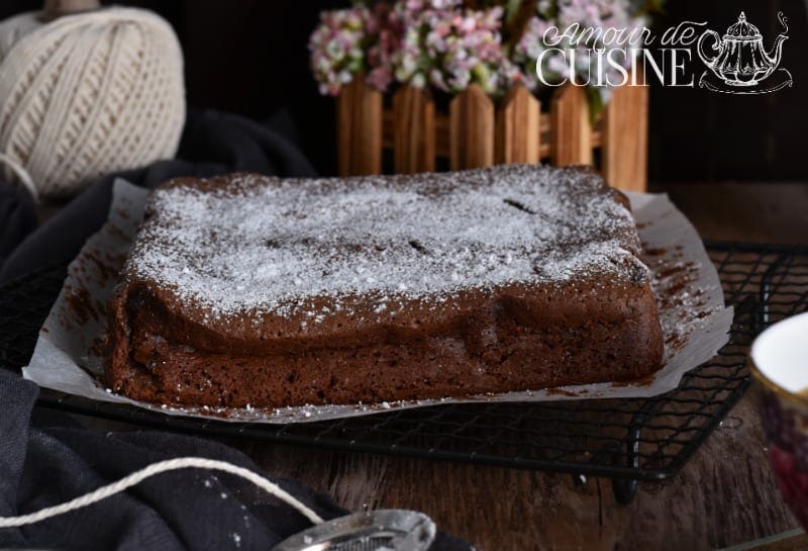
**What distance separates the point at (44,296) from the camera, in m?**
0.677m from the camera.

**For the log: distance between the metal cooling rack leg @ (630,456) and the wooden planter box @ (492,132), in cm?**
About 27.6cm.

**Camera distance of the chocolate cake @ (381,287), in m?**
About 0.598m.

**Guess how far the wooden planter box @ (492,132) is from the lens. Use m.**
Roughly 0.784m.

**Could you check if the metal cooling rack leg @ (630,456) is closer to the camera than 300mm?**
no

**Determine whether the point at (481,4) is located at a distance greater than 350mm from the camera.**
yes

